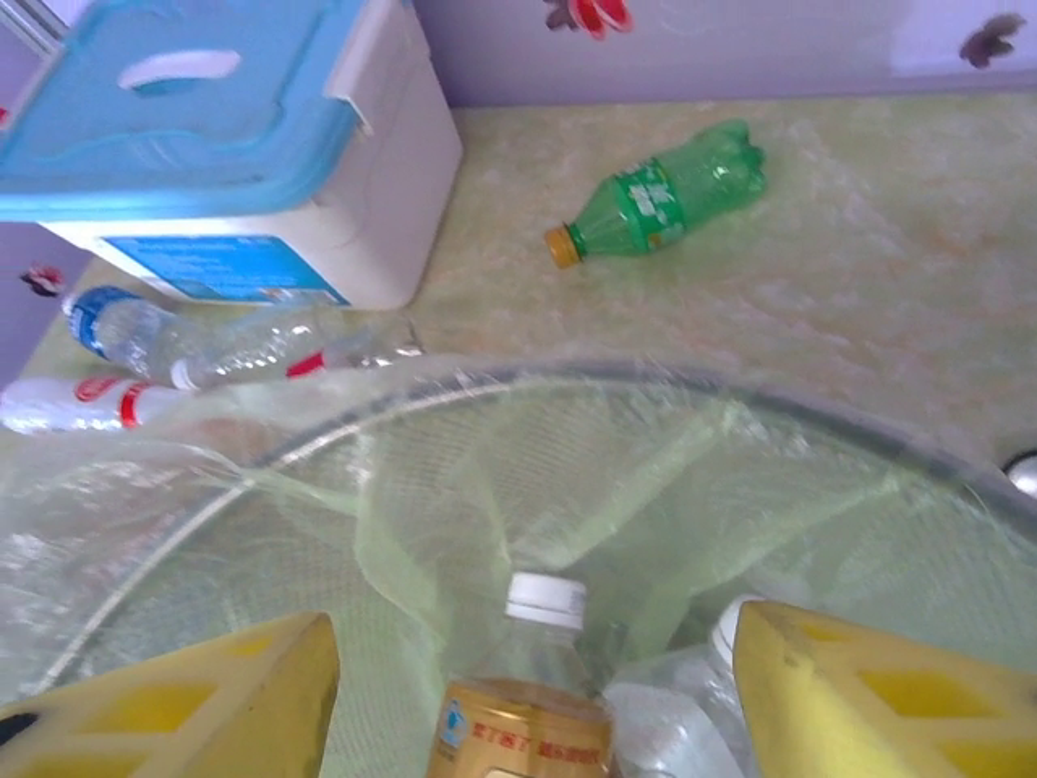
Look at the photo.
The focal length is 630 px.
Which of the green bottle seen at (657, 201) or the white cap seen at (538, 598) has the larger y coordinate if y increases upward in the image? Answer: The green bottle.
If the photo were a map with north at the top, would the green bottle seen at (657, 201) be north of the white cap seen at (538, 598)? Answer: Yes.
